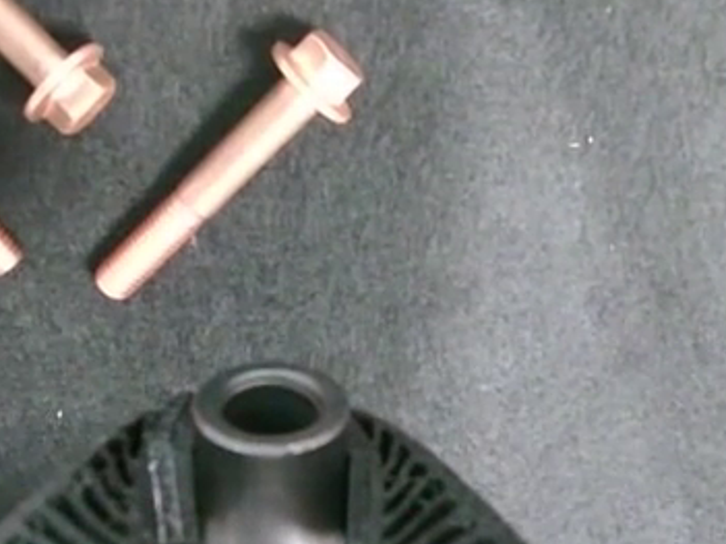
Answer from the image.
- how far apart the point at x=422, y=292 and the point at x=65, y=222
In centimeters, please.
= 8.4
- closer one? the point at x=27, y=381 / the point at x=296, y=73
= point at x=296, y=73
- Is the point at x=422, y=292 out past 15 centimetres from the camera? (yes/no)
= yes
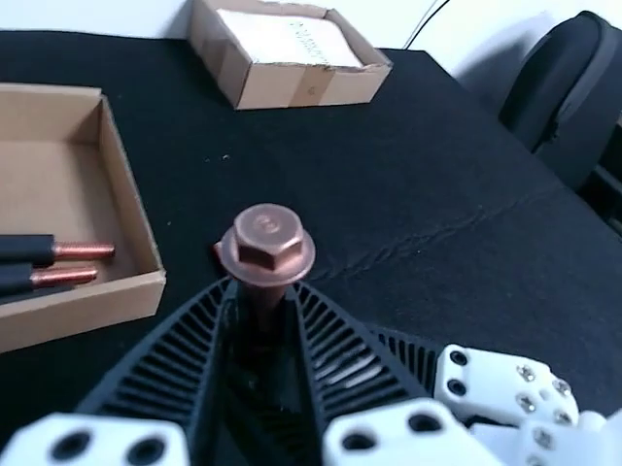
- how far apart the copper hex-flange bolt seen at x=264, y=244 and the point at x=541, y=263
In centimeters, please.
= 46.8
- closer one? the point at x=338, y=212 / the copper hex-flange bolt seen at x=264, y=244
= copper hex-flange bolt seen at x=264, y=244
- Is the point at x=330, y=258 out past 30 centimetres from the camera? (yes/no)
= yes
